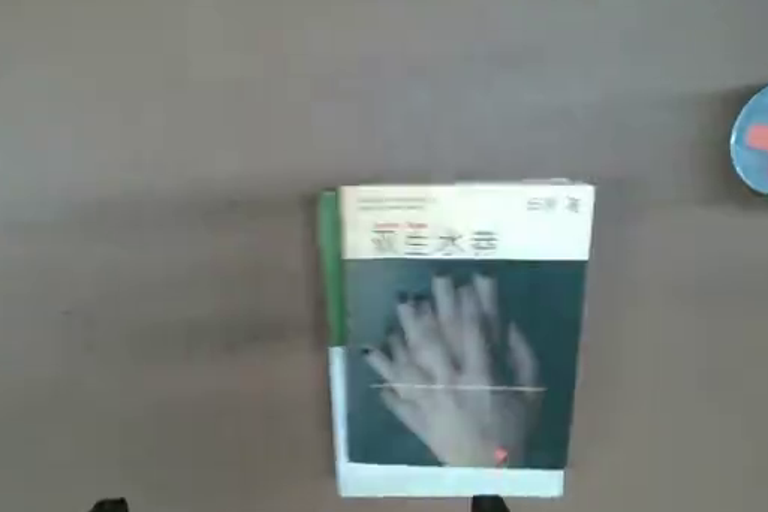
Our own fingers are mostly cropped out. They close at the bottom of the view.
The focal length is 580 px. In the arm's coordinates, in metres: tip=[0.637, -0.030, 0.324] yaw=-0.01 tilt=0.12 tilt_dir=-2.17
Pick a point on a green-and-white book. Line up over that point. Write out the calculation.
Green-and-white book: pixel (334, 294)
Going straight down, the gripper lands at: (351, 292)
Gap right in the picture ≈ -0.014 m
Gap up in the picture ≈ -0.004 m
Picture right, in the arm's axes = (cos(yaw), sin(yaw)) = (cos(-0.01), sin(-0.01)) = (1.000, -0.010)
Picture up, in the arm's axes = (-sin(yaw), cos(yaw)) = (0.010, 1.000)
Move = gap right * picture right + gap up * picture up = -0.014 * (1.000, -0.010) + (-0.004) * (0.010, 1.000) = (-0.014, -0.004) m
New position = tip + move = (0.637, -0.030) + (-0.014, -0.004) = (0.623, -0.034) m
Length of the move = sqrt((-0.014)^2 + (-0.004)^2) = 0.015 m
Lined up before moving (within 0.02 m)? 0.015 < 0.02, so yes
